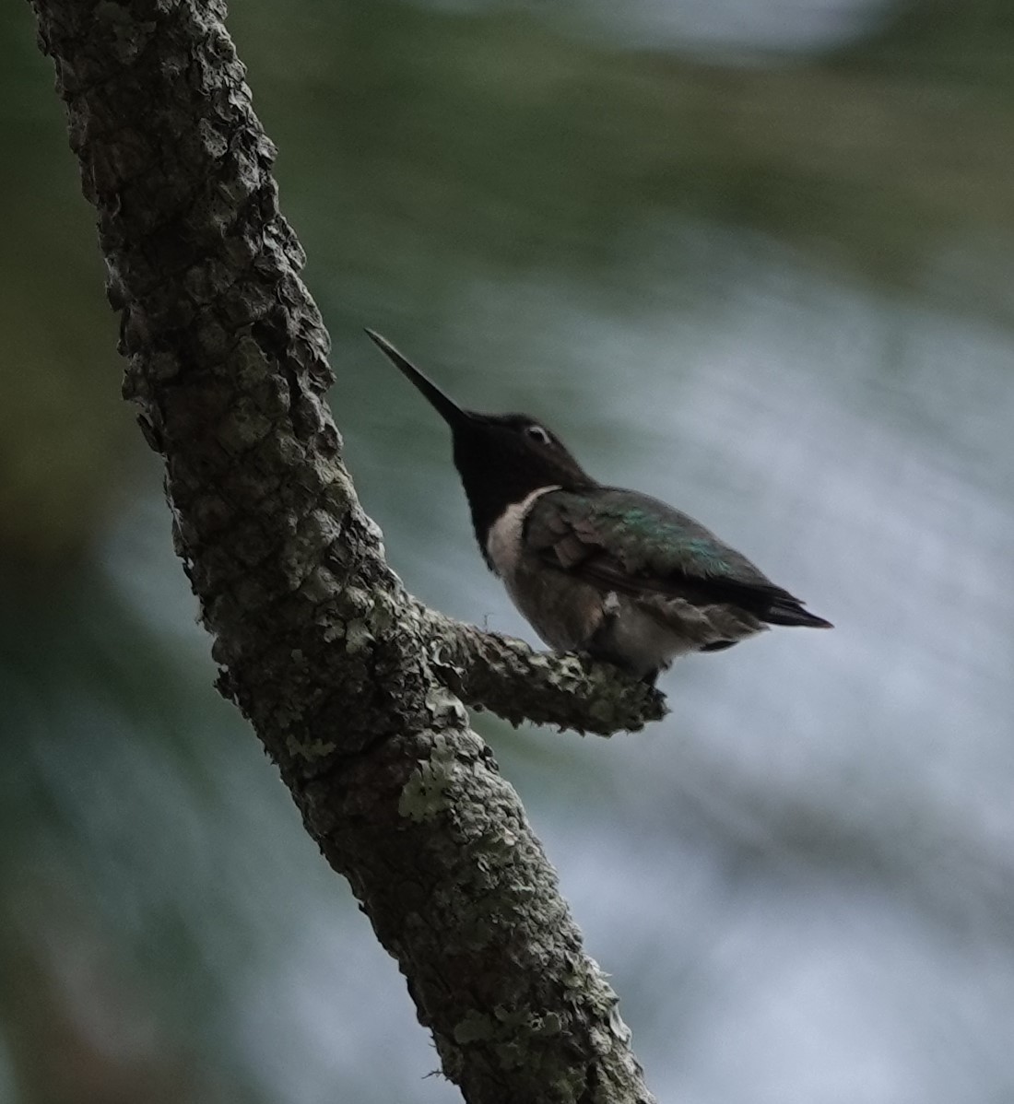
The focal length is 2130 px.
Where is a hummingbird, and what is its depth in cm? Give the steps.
Pixel: (597, 547)
Endpoints: (369, 335), (830, 628)
Span in the image = √((830 - 369)² + (628 - 335)²) = 546 px
Physical span ≈ 8.0 cm
Depth = focal length · physical span / span in the image = 2130 · 8.0 / 546 = 31.2 cm
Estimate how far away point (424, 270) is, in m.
0.258
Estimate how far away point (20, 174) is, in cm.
23.5
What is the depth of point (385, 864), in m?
0.223
